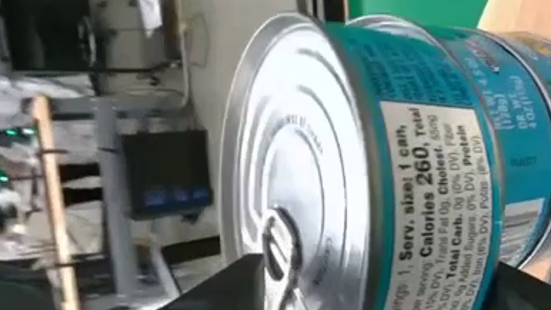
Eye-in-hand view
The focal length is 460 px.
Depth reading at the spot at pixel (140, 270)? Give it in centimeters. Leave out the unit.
283.4
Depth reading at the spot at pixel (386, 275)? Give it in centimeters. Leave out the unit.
7.9
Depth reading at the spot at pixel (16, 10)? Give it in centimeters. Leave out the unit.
275.2
